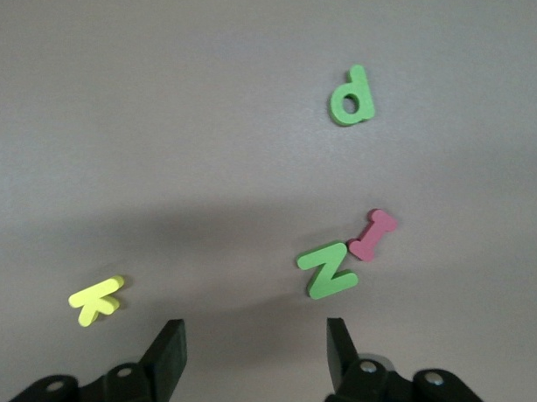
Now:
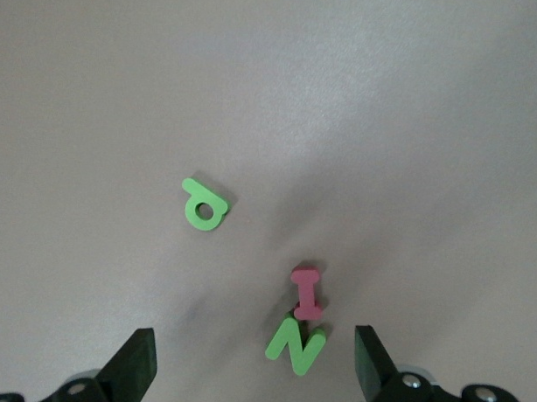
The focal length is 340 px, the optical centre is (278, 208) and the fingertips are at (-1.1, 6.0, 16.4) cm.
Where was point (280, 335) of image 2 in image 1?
[324, 253]
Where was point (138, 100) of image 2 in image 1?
out of view
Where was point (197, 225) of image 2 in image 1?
[336, 109]
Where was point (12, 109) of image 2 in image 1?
out of view
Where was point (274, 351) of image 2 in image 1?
[307, 262]
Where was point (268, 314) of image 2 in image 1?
[323, 229]
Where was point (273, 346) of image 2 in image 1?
[310, 258]
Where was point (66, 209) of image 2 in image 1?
out of view
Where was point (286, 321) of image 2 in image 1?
[339, 245]
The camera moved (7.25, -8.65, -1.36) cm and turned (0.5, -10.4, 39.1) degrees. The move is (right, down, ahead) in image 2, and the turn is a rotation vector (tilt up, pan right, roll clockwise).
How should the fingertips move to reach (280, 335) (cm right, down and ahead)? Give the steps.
Match in image 1: (324, 253)
Lens distortion: small
Corrected for the turn = (324, 253) rotated by (-0.5, 10.4, -39.1) degrees = (405, 196)
Parallax in y = 196 − 335 = -139 px
Pixels from centre = 196 − 208 = -12 px
Depth = (focal length × move down − pixels from centre × move ahead) ÷ parallax = (340 × (-8.65) − (-12) × (-1.36)) ÷ (-139) = (-2941 − 16.32) ÷ (-139) = -2957.32 ÷ (-139) = 21.3 cm
Right of the camera = (x − centre x) × depth ÷ focal length = (280 − 278) × 21.3 ÷ 340 = 0.1 cm
Down from the camera = (y − centre y) × depth ÷ focal length = (335 − 208) × 21.3 ÷ 340 = 8.0 cm
From the fingertips = (right, down, depth) − fingertips = (0.1, 8.0, 21.3) − (-1.1, 6.0, 16.4) = (1.2, 2.0, 4.9) cm
Would the fingertips close on that exact spot? no
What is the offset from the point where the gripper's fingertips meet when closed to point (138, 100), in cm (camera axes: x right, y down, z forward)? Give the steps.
Match in image 1: out of view, so can't triangulate
Estimated depth ≈ 20.8 cm
Right of the camera = (x − centre x) × depth ÷ focal length = (138 − 278) × 20.8 ÷ 340 = -8.6 cm
Down from the camera = (y − centre y) × depth ÷ focal length = (100 − 208) × 20.8 ÷ 340 = -6.6 cm
From the fingertips = (right, down, depth) − fingertips = (-8.6, -6.6, 20.8) − (-1.1, 6.0, 16.4) = (-7.5, -12.6, 4.4) cm
Would the fingertips close on that exact spot? no
